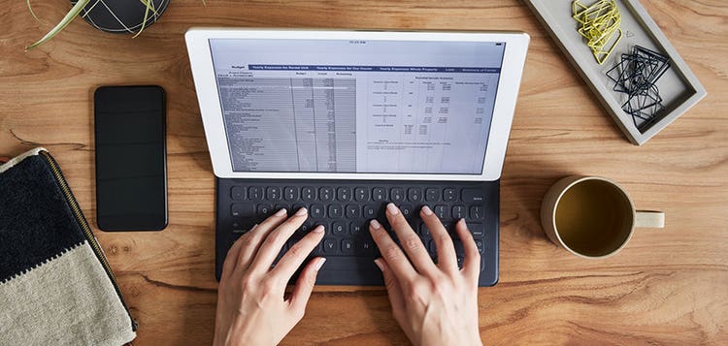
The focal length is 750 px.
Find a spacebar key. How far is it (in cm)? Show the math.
Position in the image: (350, 264)
Edge pixels: (325, 263), (376, 265)
Apparent size = sqrt((376 - 325)**2 + (265 - 263)**2) = 51 px
Actual size ~ 5.4 cm
Depth = focal length * actual size / apparent size = 750 * 5.4 / 51 = 79.4 cm
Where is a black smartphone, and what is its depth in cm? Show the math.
Position in the image: (130, 157)
Edge pixels: (128, 87), (132, 229)
Apparent size = sqrt((132 - 128)**2 + (229 - 87)**2) = 142 px
Actual size ~ 15.2 cm
Depth = focal length * actual size / apparent size = 750 * 15.2 / 142 = 80.3 cm
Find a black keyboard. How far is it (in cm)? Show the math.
Position in the image: (355, 217)
Edge pixels: (217, 213), (497, 223)
Apparent size = sqrt((497 - 217)**2 + (223 - 213)**2) = 280 px
Actual size ~ 30.0 cm
Depth = focal length * actual size / apparent size = 750 * 30.0 / 280 = 80.4 cm
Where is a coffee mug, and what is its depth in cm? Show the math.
Position in the image: (592, 216)
Edge pixels: (541, 209), (664, 226)
Apparent size = sqrt((664 - 541)**2 + (226 - 209)**2) = 124 px
Actual size ~ 13.2 cm
Depth = focal length * actual size / apparent size = 750 * 13.2 / 124 = 79.8 cm
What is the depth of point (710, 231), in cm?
82.2
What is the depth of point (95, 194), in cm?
81.3
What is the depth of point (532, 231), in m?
0.820
